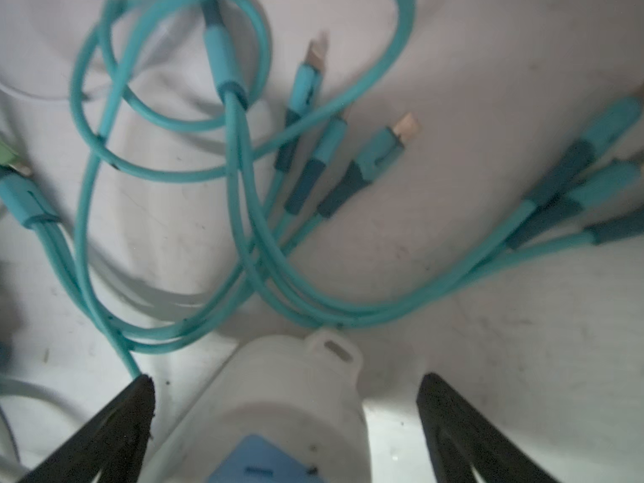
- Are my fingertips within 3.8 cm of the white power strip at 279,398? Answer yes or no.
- Yes
